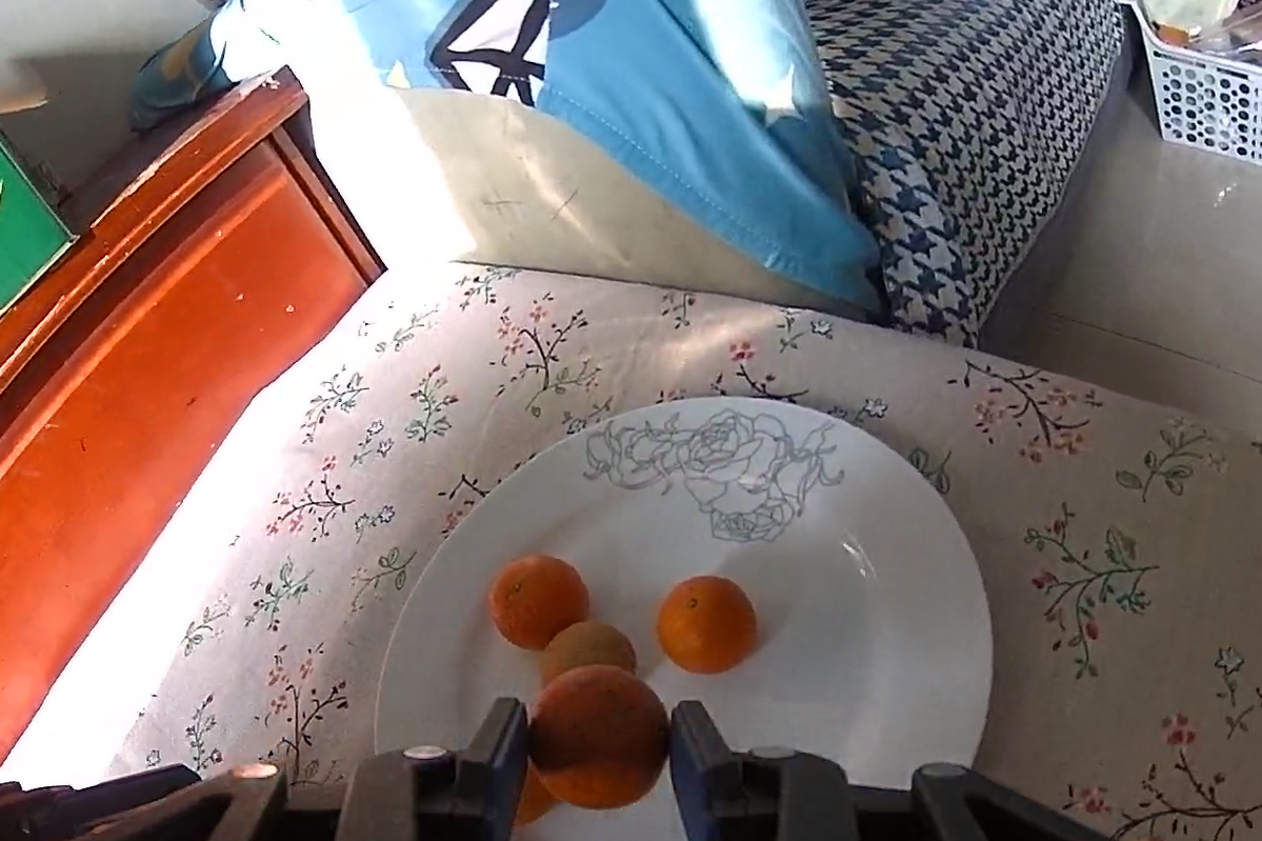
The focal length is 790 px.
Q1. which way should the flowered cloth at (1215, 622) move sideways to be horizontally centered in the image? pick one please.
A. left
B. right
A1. A

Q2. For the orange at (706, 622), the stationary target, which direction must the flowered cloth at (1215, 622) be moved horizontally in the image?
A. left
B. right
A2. A

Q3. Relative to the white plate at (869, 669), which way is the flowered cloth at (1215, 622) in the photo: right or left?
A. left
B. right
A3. B

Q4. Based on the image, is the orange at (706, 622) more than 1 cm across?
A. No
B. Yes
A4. B

